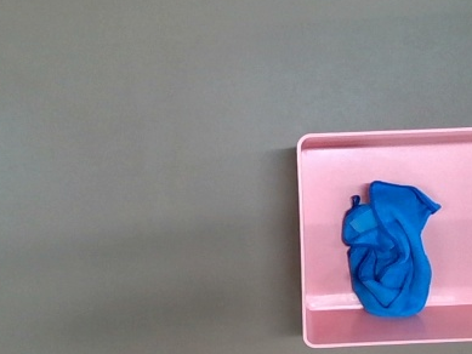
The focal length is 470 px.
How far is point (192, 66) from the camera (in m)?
0.58
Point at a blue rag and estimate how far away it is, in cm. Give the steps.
Pixel: (381, 229)
Opposite edges: (379, 315), (395, 184)
Size in pixels = sqrt((395 - 379)^2 + (315 - 184)^2) = 132 px
Real size ≈ 16.8 cm
Depth = focal length * real size / size in pixels = 470 * 16.8 / 132 = 59.8 cm
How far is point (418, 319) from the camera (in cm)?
59.2
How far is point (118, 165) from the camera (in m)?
0.60
